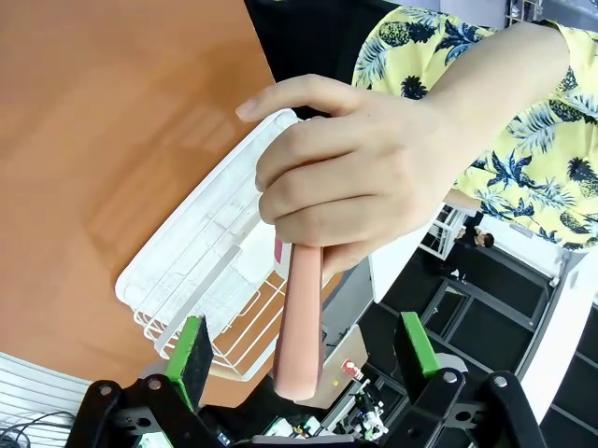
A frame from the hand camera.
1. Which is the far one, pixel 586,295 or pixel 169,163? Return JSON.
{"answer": "pixel 586,295"}
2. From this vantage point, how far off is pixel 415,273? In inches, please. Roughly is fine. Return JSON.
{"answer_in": 204}
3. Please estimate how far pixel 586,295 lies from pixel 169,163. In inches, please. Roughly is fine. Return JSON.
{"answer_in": 232}
